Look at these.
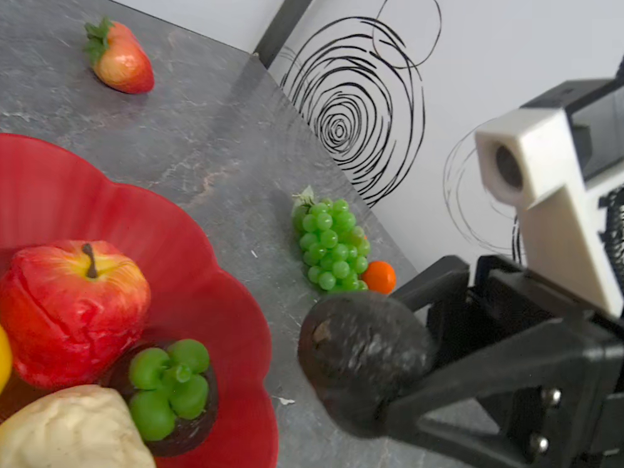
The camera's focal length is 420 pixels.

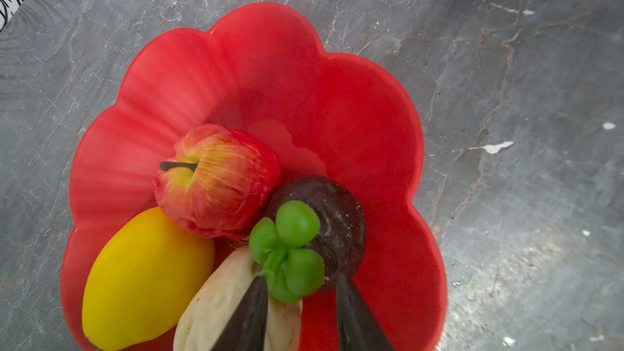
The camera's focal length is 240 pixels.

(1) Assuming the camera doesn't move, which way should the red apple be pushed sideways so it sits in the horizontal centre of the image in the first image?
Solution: right
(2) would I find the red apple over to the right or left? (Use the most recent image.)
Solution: left
